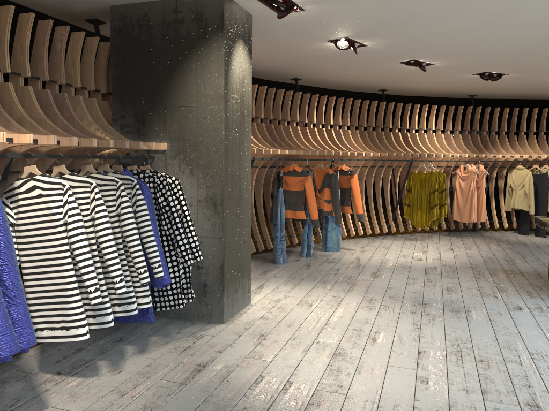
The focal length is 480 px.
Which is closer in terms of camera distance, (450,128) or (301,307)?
(301,307)

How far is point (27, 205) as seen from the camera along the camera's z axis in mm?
2903

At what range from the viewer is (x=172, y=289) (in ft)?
12.5

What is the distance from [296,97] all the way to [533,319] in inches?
188

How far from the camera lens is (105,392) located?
2.88 m

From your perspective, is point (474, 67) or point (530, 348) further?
point (474, 67)

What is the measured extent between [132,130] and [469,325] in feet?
11.2

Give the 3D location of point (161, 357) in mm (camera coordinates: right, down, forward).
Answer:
(-810, 1145, 3398)

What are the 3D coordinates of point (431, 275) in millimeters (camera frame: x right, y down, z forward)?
(1947, 974, 5883)

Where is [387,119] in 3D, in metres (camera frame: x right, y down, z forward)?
(2.13, -1.48, 8.98)

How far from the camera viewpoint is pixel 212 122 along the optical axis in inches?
157

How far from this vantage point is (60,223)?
2.83 m

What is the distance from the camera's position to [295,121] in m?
7.70

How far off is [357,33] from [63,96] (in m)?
3.03

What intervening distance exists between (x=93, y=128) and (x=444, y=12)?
3310mm

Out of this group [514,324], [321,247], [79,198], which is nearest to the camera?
[79,198]

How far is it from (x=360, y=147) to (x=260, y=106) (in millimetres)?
2258

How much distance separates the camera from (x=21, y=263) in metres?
2.94

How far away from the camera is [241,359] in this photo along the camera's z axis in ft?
11.1

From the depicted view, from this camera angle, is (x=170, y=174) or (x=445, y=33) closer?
(x=170, y=174)

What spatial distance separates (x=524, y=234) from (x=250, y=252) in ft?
22.6

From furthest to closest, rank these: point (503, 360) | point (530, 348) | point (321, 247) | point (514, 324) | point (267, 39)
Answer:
point (321, 247) > point (267, 39) > point (514, 324) > point (530, 348) > point (503, 360)

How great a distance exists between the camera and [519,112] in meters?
14.1
